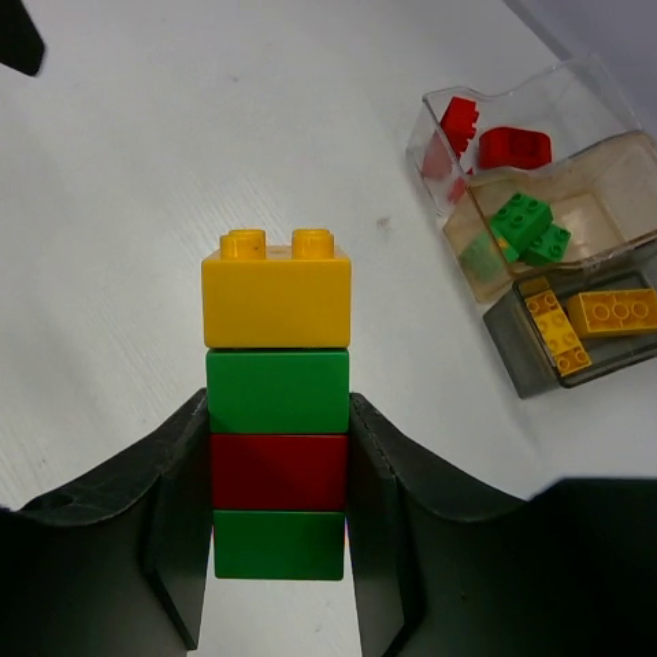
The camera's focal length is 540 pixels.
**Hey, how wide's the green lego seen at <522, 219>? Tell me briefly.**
3.7 centimeters wide.

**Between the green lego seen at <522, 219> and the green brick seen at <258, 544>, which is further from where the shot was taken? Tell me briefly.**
The green lego is further.

